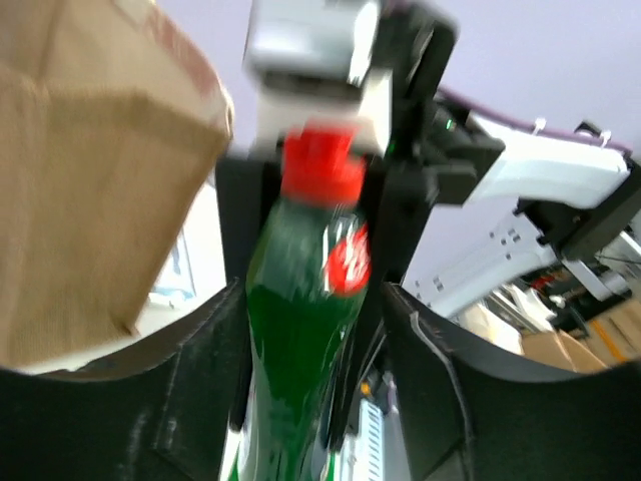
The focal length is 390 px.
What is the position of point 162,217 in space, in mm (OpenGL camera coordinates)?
(-139, 23, -339)

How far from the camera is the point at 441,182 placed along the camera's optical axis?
0.26 metres

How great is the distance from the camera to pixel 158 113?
0.27 m

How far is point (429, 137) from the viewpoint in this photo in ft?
0.87

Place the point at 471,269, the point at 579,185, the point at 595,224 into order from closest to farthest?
1. the point at 579,185
2. the point at 595,224
3. the point at 471,269

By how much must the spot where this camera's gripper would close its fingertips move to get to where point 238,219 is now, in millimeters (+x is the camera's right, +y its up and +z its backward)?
(-34, 30, -22)

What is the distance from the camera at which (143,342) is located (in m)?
0.09

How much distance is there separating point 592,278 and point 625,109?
29.8cm

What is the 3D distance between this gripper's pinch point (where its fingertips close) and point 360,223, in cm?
3.1

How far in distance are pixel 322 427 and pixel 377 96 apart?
0.465ft

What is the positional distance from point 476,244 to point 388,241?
345 mm

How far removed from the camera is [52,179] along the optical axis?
0.814 ft

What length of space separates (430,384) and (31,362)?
375 mm

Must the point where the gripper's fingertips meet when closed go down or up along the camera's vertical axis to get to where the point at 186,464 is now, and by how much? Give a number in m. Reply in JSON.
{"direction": "down", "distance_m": 0.027}

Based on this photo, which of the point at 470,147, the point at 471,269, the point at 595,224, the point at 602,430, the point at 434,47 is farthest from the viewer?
the point at 471,269

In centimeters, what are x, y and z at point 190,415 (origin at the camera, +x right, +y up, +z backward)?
(-2.8, -3.7, -8.4)

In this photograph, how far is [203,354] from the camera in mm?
92

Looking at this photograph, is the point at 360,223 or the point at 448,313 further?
the point at 448,313

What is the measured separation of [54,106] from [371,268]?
0.645 ft

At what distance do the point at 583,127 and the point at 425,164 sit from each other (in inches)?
10.36

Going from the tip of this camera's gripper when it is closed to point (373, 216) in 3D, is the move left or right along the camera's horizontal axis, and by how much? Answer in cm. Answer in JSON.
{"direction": "right", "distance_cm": 2.4}

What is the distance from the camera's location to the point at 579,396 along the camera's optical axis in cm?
4.4

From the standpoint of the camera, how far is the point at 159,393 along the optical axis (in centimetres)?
6.7

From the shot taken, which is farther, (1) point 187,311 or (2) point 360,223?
(1) point 187,311

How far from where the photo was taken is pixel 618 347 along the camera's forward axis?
235.0 centimetres

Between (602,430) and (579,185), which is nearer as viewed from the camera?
(602,430)

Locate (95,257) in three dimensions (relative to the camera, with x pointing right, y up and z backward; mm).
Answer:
(-188, -11, -321)
